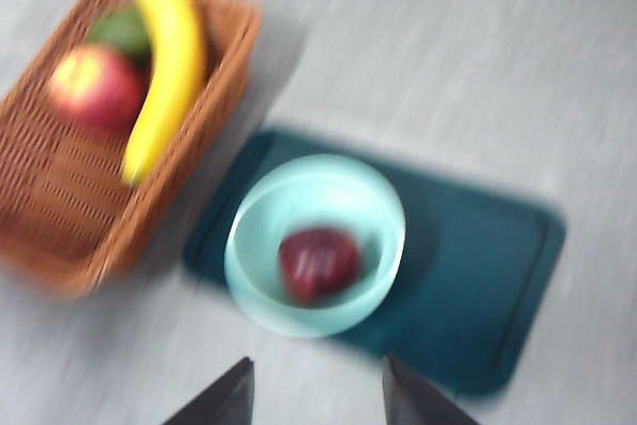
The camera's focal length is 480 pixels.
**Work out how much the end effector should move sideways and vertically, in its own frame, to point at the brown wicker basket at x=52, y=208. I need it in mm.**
You'd move 238 millimeters left and 47 millimeters down.

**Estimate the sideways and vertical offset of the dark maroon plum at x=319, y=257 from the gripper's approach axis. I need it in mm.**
It's 1 millimeter right and 42 millimeters down.

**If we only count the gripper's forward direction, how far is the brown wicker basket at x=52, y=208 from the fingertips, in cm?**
32.0 centimeters or so.

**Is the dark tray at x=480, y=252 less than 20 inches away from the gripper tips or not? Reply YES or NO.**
YES

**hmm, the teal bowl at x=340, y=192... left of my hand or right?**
Should be right.

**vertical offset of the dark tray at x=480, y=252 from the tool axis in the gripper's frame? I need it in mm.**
The gripper should go 54 millimeters down.

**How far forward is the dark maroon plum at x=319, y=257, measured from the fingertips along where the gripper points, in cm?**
Looks like 18.9 centimeters.

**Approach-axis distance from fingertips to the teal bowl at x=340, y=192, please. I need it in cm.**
Still 24.9 centimeters.

